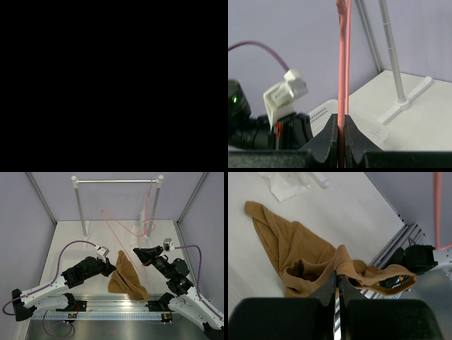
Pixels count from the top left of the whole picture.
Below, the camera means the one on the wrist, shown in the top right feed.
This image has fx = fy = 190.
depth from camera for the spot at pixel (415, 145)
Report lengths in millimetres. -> I'd estimate 556 millimetres.
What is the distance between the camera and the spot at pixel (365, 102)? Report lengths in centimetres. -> The depth is 85.8 centimetres.
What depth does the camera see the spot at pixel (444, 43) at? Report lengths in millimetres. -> Somewhere near 691 millimetres.
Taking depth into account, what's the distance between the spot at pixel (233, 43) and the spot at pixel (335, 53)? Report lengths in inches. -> Roughly 17.1 inches in a straight line.
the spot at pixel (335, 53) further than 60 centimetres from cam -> yes
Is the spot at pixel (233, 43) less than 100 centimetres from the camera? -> yes
